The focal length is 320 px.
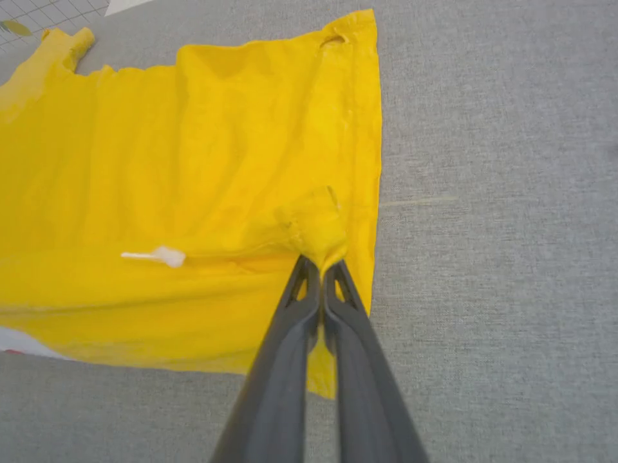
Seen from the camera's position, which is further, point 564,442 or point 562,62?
point 562,62

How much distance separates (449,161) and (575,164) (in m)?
0.06

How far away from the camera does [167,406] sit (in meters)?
0.18

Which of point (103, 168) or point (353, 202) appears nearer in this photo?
point (353, 202)

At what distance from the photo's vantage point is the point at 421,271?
16.5 cm

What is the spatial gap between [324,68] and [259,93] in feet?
0.16

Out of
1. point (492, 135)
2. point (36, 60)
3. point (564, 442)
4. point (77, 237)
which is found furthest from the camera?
point (36, 60)

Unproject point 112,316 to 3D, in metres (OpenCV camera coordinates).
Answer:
(-0.105, 0.046, 0.170)

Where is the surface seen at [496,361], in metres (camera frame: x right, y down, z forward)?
(0.088, 0.061, 0.147)

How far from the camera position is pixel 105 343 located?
0.17 meters

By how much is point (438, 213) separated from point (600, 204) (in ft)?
0.26

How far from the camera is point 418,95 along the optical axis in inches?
7.79

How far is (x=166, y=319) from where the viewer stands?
165 millimetres

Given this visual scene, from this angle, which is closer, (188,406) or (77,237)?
(188,406)

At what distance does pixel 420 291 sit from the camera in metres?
0.16

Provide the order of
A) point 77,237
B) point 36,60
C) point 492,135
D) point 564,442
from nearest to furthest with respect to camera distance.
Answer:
point 564,442
point 492,135
point 77,237
point 36,60

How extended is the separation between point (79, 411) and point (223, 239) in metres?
0.15

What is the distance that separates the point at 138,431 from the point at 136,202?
0.469ft

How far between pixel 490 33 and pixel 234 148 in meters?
0.18

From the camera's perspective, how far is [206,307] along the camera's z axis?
16.2cm

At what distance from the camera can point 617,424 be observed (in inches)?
5.11

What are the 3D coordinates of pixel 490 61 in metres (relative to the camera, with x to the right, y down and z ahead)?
(0.113, -0.106, 0.195)

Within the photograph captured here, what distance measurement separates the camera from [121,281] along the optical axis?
0.546ft
